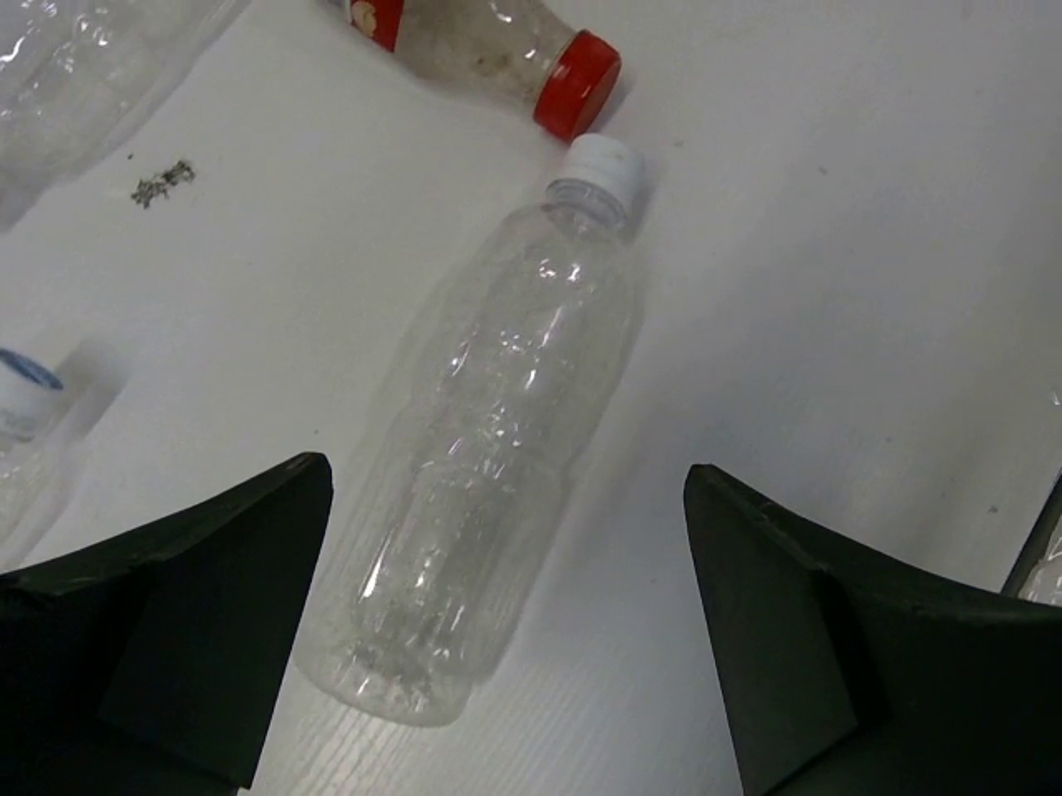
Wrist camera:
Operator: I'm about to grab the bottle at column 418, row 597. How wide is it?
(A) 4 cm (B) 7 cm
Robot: B
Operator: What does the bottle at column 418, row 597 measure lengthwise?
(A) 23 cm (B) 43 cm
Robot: A
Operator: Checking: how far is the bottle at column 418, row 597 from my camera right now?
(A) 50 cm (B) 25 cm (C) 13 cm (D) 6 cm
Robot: B
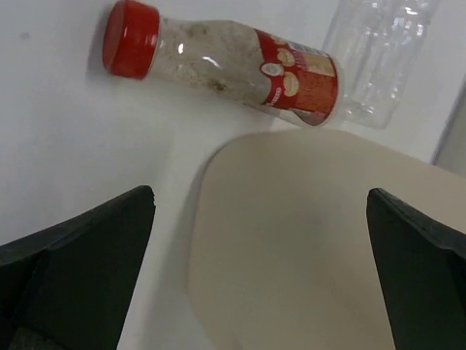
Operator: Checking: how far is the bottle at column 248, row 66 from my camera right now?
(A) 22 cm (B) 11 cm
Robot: A
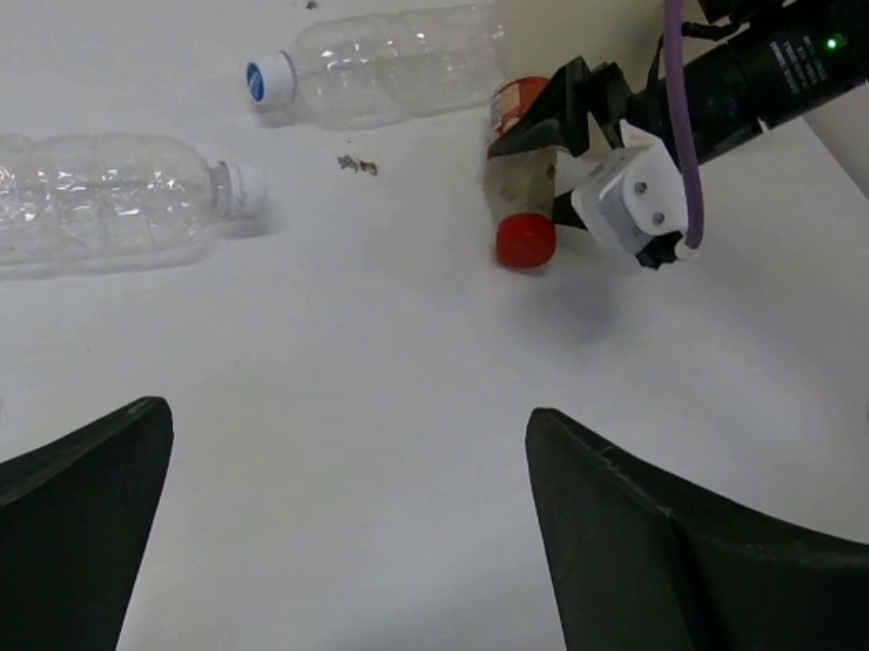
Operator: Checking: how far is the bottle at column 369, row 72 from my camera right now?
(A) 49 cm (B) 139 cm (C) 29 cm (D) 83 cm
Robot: A
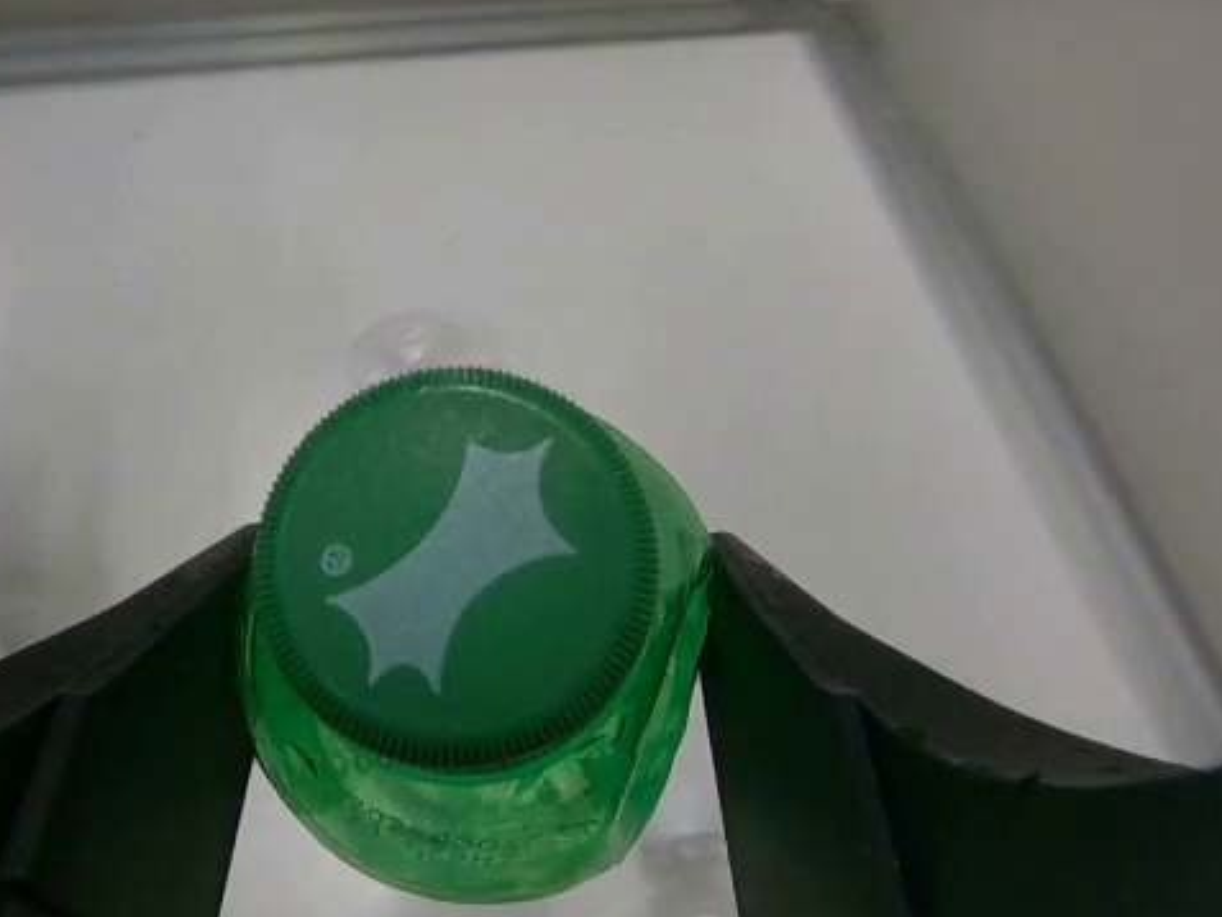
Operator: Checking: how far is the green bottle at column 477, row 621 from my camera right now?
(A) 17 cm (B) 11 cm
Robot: B
